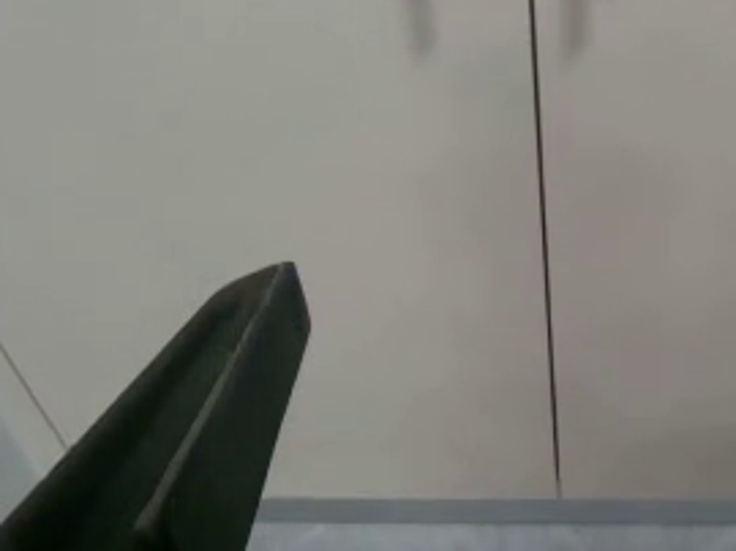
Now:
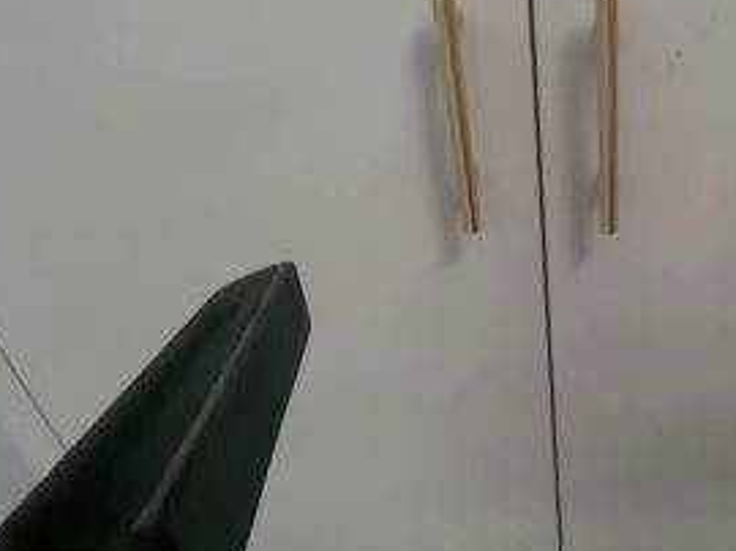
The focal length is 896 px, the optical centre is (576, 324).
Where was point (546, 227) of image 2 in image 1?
out of view
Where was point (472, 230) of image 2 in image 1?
out of view
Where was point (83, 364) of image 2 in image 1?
out of view
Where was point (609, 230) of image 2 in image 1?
out of view
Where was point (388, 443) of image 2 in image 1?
[355, 303]
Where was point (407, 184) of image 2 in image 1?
out of view
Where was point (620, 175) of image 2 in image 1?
out of view
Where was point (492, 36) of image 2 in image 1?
out of view
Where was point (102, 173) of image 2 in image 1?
out of view
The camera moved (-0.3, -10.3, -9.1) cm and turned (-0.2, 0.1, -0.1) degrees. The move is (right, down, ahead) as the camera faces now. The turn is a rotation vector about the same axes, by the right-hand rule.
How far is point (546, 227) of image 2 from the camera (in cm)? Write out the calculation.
Match in image 1: out of view, so can't triangulate
Depth ≈ 51.4 cm
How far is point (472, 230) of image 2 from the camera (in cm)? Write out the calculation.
Match in image 1: out of view, so can't triangulate
Depth ≈ 50.9 cm
